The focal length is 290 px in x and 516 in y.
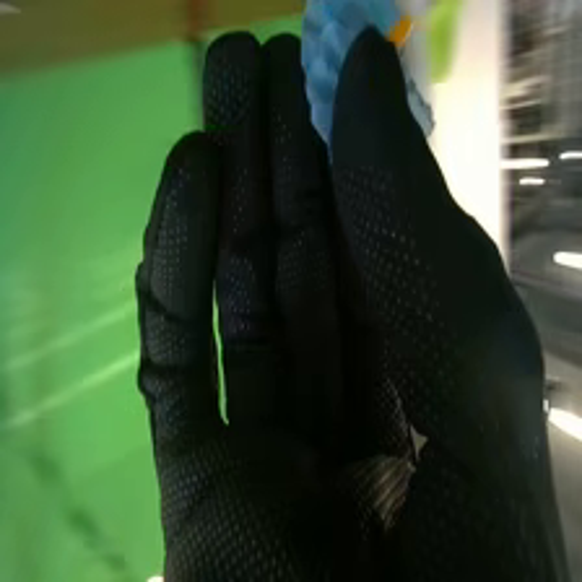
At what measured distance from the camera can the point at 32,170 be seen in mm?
328

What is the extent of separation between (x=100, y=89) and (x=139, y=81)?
0.04 m

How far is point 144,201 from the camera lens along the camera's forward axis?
0.39m

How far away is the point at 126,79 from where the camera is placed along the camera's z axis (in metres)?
0.35

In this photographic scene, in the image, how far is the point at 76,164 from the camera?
0.35 metres

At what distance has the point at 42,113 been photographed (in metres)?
0.32

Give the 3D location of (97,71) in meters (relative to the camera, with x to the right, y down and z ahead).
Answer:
(-0.226, -0.141, 0.335)

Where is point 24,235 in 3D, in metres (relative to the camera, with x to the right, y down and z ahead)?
(-0.310, -0.035, 0.335)

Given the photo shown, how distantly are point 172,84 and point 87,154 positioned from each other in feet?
0.37

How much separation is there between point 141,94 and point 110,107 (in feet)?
0.12

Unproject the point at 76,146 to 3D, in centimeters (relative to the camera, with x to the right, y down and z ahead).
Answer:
(-25.5, -9.4, 34.2)

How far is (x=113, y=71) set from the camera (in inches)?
13.51

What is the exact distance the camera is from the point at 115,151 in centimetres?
36.1

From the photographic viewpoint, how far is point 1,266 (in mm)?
329

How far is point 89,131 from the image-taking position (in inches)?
13.54
